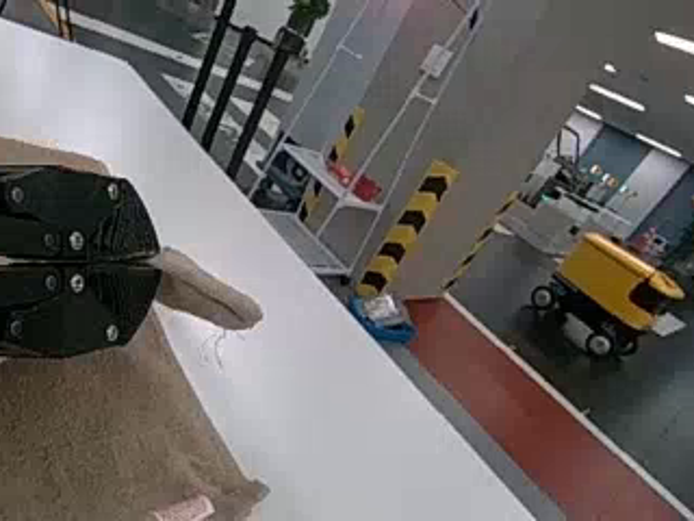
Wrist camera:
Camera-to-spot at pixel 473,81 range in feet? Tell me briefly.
About 7.0 feet.
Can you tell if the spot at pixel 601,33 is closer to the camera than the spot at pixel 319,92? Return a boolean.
True
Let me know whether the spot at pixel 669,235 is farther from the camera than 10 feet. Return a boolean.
True
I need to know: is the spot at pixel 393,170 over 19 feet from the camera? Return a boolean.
False
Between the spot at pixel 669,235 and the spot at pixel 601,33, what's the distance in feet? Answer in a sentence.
I get 26.3 feet.
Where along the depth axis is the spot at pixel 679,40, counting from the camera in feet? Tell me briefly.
Roughly 16.5 feet from the viewpoint.
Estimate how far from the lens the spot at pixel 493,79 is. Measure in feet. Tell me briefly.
Close to 6.8 feet.
